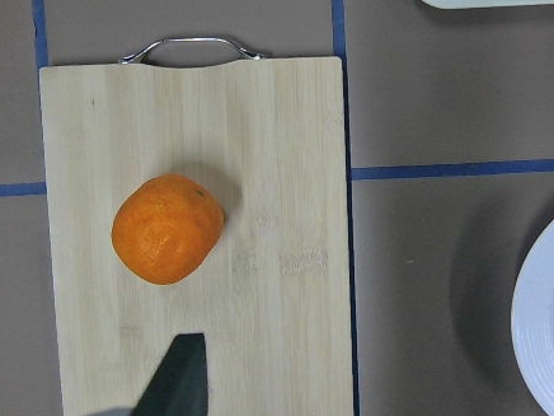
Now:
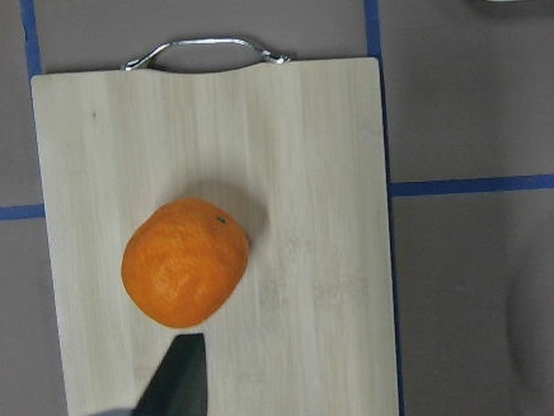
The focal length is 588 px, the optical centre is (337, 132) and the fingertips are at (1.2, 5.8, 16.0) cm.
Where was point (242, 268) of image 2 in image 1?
[217, 234]
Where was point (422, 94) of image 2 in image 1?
[379, 90]
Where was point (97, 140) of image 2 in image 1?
[95, 125]
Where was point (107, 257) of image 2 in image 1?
[99, 227]
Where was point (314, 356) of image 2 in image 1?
[278, 318]
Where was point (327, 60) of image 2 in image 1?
[297, 58]
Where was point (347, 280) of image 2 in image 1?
[309, 252]
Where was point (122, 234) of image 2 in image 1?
[114, 207]
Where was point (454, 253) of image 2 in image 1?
[402, 230]
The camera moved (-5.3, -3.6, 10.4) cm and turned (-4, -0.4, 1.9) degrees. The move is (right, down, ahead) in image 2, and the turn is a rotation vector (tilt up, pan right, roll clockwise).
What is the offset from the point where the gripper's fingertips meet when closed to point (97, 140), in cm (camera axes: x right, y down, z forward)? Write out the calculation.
Same point in image 1: (95, 125)
Lens distortion: small
Corrected for the turn = (95, 125) rotated by (4, 0.4, -1.9) degrees = (98, 92)
Disparity in y = 92 - 140 = -48 px
Pixels from centre = 92 - 132 = -40 px
Depth = (focal length * move down - pixels from centre * move ahead) / disparity = (588 * (-3.6) - (-40) * 10.4) / (-48) = (-2116.8 - (-416)) / (-48) = -1700.8 / (-48) = 35.4 cm
Right of the camera = (x - centre x) * depth / focal length = (97 - 337) * 35.4 / 588 = -14.4 cm
Down from the camera = (y - centre y) * depth / focal length = (140 - 132) * 35.4 / 588 = 0.5 cm
Offset = (right, down, depth) - fingertips = (-14.4, 0.5, 35.4) - (1.2, 5.8, 16.0) = (-15.6, -5.3, 19.4) cm
If I closed now, would that point be between the fingertips? no
